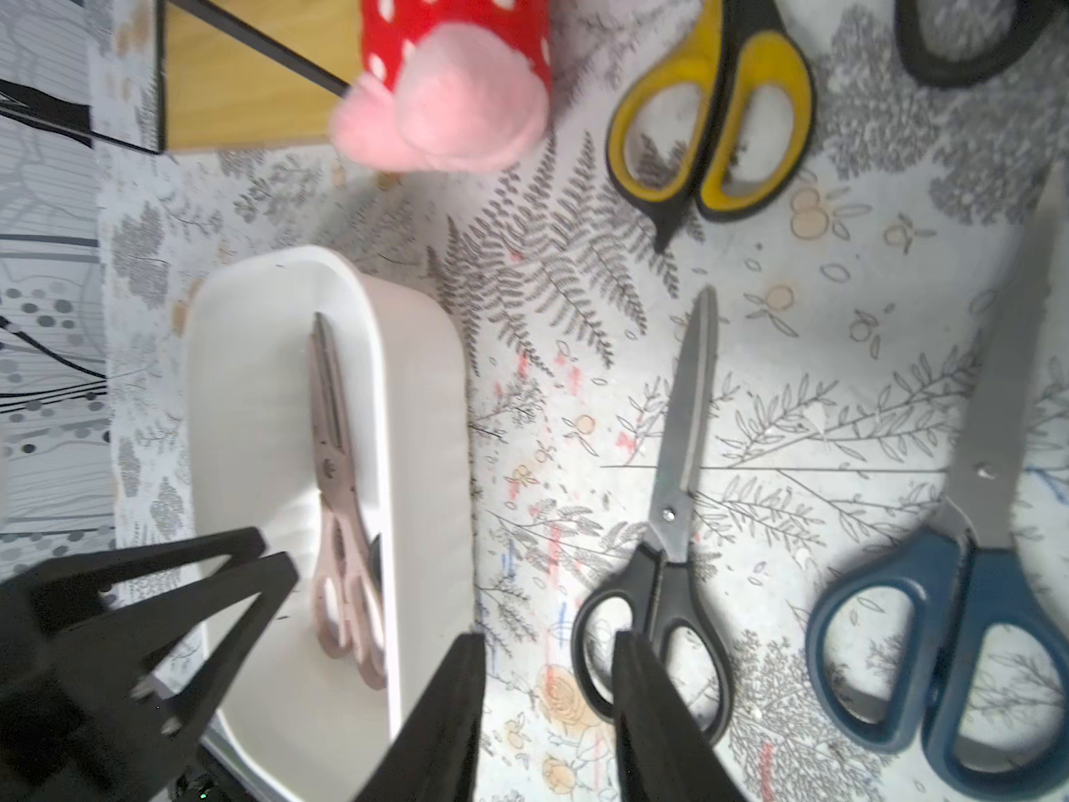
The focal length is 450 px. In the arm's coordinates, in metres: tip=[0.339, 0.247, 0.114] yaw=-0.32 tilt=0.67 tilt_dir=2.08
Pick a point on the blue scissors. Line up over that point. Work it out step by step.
Blue scissors: at (957, 569)
Where the gripper would land: (673, 532)
Offset right in the picture ~ 0.084 m
Offset up in the picture ~ 0.004 m
Picture right, in the arm's axes = (cos(yaw), sin(yaw)) = (cos(-0.32), sin(-0.32)) = (0.949, -0.315)
Picture up, in the arm's axes = (-sin(yaw), cos(yaw)) = (0.315, 0.949)
Move = offset right * picture right + offset up * picture up = 0.084 * (0.949, -0.315) + 0.004 * (0.315, 0.949) = (0.081, -0.023) m
Target = tip + move = (0.339, 0.247) + (0.081, -0.023) = (0.420, 0.224) m
Length of the move = sqrt(0.081**2 + (-0.023)**2) = 0.084 m
Lined up before the move (within 0.02 m)? 0.084 >= 0.02, so no
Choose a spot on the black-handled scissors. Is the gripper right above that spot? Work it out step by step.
Black-handled scissors: at (654, 583)
Where the gripper would land: (673, 532)
Offset right in the picture ~ -0.007 m
Offset up in the picture ~ -0.019 m
Picture right, in the arm's axes = (cos(yaw), sin(yaw)) = (cos(-0.32), sin(-0.32)) = (0.949, -0.315)
Picture up, in the arm's axes = (-sin(yaw), cos(yaw)) = (0.315, 0.949)
Move = offset right * picture right + offset up * picture up = -0.007 * (0.949, -0.315) + (-0.019) * (0.315, 0.949) = (-0.013, -0.016) m
Target = tip + move = (0.339, 0.247) + (-0.013, -0.016) = (0.326, 0.231) m
Length of the move = sqrt((-0.013)**2 + (-0.016)**2) = 0.021 m
Lined up (within 0.02 m)? 0.021 >= 0.02, so no
